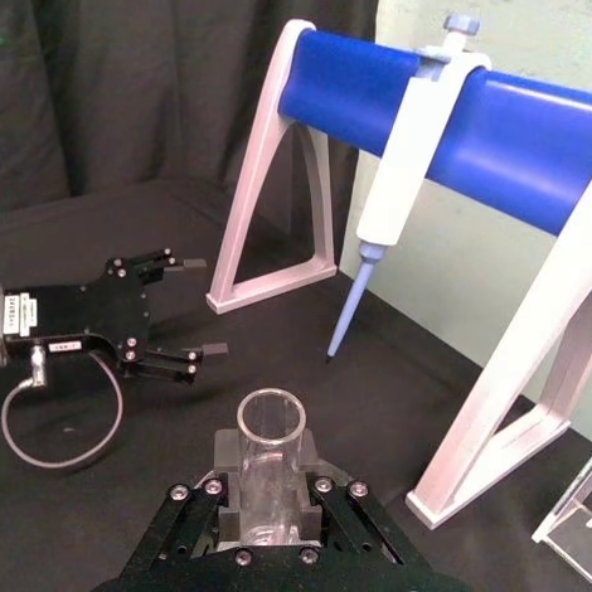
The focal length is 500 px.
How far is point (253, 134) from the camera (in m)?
0.454
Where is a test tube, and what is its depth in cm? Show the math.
Location: (261, 490)
Edge pixels: (241, 466), (297, 466)
Size in the image = 297 − 241 = 56 px
Physical size ≈ 1.6 cm
Distance from the camera = focal length × physical size / size in the image = 500 × 1.6 / 56 = 14.3 cm
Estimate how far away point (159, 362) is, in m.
0.338
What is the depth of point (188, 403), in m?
0.426
